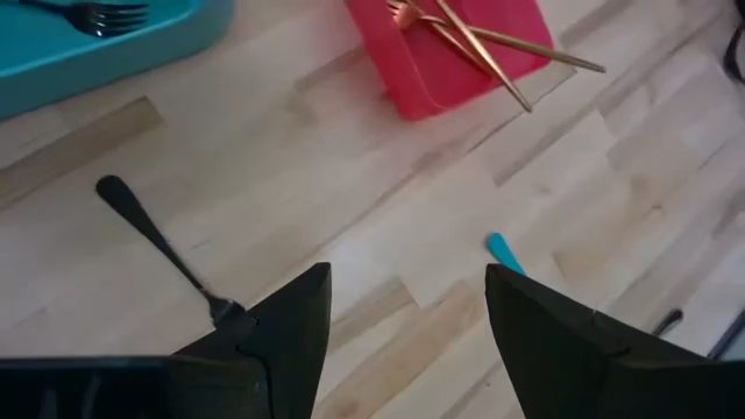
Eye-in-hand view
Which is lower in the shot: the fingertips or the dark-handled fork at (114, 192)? the fingertips
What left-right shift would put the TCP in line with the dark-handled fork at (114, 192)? 19.3 centimeters left
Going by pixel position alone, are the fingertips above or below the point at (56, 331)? above
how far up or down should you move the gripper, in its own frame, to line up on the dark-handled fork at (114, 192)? 2.0 centimeters down
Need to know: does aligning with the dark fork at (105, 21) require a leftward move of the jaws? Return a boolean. true
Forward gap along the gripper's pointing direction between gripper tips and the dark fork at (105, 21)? 18.9 centimeters
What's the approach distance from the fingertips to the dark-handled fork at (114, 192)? 15.2 centimeters
